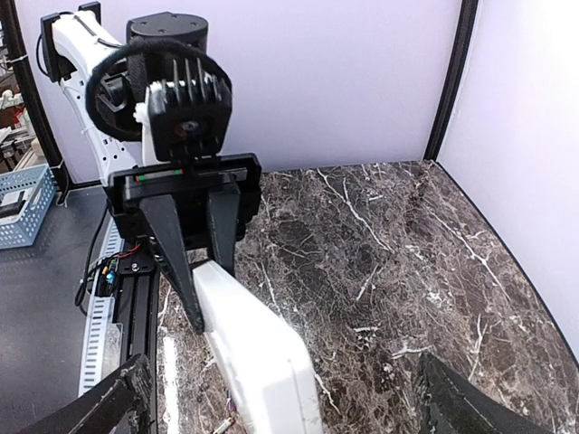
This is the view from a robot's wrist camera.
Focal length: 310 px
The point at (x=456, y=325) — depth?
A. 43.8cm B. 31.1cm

A.

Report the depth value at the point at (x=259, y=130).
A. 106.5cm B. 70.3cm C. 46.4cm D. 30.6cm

B.

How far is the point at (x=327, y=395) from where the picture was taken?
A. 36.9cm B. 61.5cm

A.

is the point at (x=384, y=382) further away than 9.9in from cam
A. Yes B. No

A.

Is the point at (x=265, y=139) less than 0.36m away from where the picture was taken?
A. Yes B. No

B.

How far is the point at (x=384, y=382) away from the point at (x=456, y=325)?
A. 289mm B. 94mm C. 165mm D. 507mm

C.

